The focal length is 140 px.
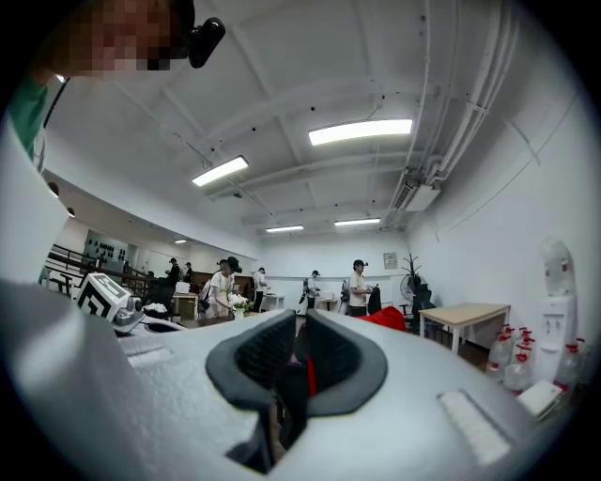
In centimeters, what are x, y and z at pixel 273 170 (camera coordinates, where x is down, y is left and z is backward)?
(-163.1, 64.8, -309.8)

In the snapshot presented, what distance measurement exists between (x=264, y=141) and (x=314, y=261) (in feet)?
13.679

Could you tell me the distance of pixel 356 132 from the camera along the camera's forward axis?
136.7 cm

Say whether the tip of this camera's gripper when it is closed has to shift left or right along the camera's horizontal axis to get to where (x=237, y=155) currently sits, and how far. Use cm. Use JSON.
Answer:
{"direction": "left", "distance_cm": 138.2}

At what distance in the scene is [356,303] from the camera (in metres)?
2.389

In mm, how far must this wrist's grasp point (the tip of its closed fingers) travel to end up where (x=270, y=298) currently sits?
5865

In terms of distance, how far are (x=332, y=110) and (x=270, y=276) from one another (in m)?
5.605

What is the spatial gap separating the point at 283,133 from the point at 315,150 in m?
0.696

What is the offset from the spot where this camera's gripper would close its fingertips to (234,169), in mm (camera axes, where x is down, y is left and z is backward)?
(-1166, 1051, -1877)

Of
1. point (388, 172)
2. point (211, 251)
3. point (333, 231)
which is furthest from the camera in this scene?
point (211, 251)

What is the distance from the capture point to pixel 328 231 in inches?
202.93

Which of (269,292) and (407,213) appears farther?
(269,292)

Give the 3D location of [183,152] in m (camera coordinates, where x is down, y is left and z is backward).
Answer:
(-1.911, 2.572, -2.272)

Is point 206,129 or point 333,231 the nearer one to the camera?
point 206,129

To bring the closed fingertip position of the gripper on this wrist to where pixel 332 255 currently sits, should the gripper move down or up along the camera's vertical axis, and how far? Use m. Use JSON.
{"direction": "down", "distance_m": 0.501}

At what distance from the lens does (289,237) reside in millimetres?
5910

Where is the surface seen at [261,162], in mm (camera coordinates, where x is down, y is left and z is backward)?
(-1731, 884, -2856)

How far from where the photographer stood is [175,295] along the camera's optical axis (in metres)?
2.465

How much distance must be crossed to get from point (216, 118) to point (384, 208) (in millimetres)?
4686

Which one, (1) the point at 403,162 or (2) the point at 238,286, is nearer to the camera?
(1) the point at 403,162

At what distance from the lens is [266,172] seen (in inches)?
124.06

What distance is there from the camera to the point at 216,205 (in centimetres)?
410.7

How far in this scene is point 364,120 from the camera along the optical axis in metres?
1.223

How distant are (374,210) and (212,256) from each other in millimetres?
7427

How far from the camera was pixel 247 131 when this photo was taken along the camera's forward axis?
2151 mm

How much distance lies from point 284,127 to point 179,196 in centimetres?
307.7

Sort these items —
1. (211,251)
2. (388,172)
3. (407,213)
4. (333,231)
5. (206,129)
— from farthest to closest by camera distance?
1. (211,251)
2. (333,231)
3. (407,213)
4. (388,172)
5. (206,129)
